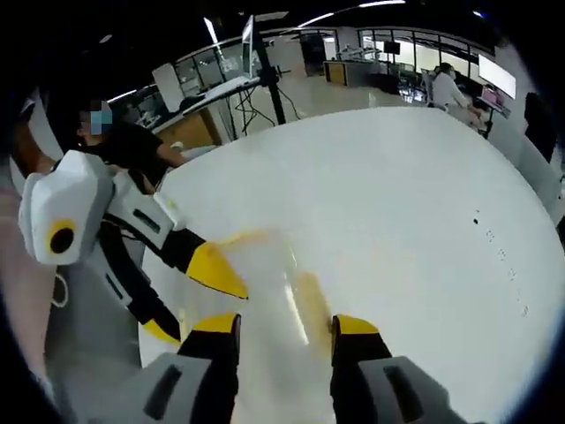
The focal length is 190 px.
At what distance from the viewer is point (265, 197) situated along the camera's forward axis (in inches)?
11.88

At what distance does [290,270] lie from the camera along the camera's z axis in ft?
0.707

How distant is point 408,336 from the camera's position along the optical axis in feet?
0.452

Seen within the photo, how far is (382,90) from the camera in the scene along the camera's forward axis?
2.913m

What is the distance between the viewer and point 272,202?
29.1 cm

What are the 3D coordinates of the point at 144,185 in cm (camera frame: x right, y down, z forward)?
(-10.1, -3.0, 10.5)

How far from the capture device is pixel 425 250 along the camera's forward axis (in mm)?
190

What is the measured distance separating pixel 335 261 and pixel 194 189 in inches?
12.68

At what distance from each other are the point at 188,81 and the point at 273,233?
20.765ft

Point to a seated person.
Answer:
(124, 146)

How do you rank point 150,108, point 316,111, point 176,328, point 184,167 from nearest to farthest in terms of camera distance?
point 176,328
point 184,167
point 316,111
point 150,108

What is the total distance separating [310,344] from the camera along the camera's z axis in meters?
0.160

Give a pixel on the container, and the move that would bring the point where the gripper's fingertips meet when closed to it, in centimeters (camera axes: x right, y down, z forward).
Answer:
(269, 274), offset (-2.8, 0.3, 9.0)

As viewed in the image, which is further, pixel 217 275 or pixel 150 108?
pixel 150 108

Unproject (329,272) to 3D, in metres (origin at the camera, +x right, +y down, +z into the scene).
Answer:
(0.053, 0.054, 0.205)

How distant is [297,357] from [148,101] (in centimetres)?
598.0

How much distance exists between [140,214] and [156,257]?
225 millimetres

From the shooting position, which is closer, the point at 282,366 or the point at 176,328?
the point at 176,328

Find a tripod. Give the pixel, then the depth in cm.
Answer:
(265, 71), 53.2 cm

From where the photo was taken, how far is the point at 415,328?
0.140m

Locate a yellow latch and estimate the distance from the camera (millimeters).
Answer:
(312,295), 192 millimeters
